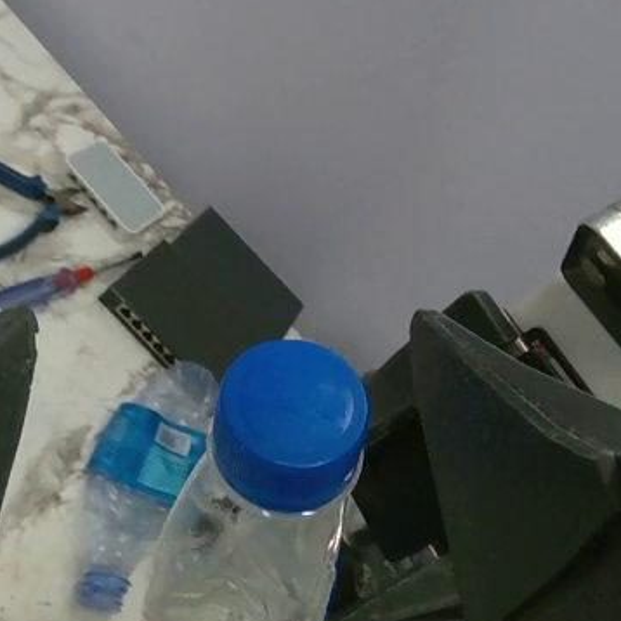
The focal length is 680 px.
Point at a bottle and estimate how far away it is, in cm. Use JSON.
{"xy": [243, 559], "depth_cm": 15.5}
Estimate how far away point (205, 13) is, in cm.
73.0
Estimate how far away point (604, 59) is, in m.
0.59
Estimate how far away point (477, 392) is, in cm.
10.4
